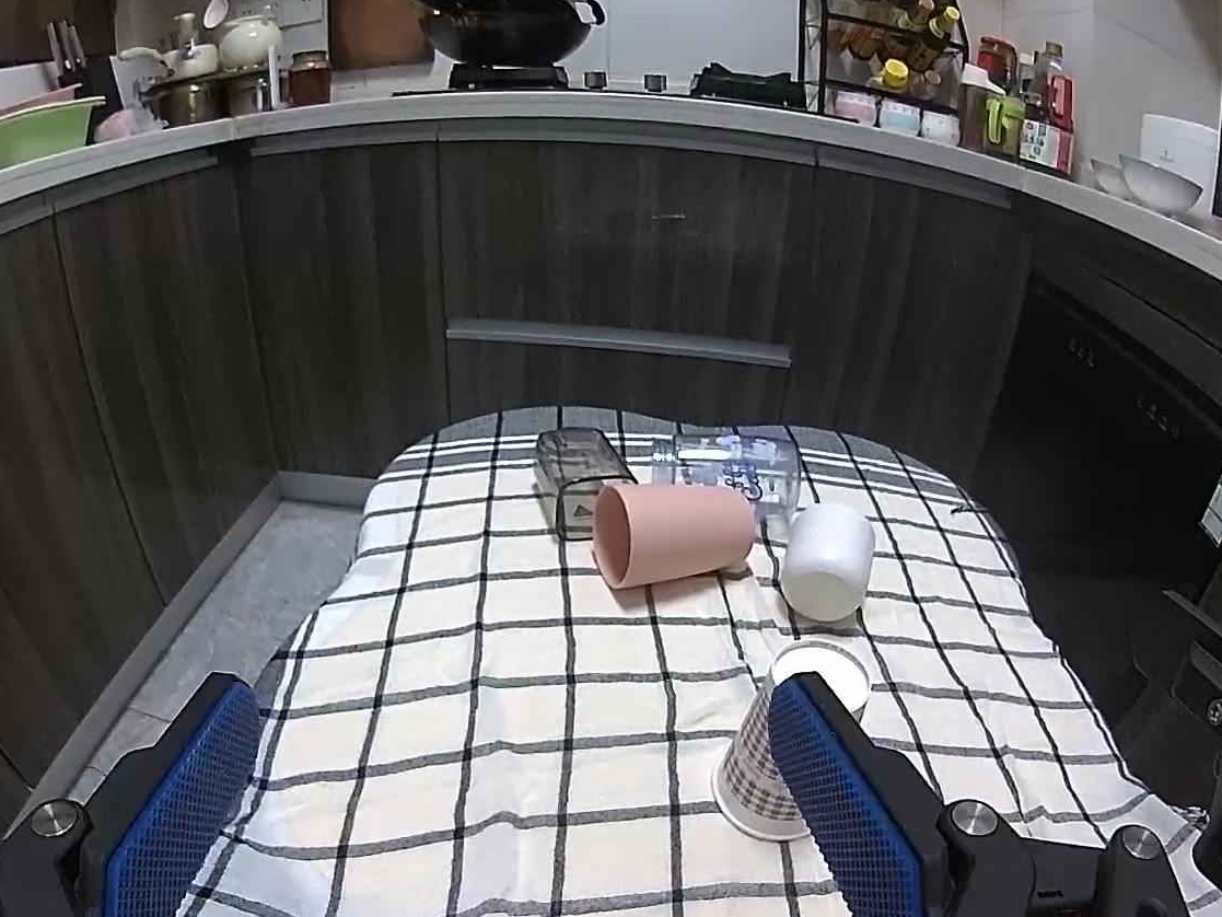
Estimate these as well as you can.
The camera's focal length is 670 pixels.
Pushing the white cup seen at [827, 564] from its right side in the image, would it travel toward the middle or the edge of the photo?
The middle.

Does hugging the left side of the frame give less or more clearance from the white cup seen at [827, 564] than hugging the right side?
More.

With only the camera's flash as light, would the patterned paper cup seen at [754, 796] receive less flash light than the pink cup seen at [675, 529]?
No.

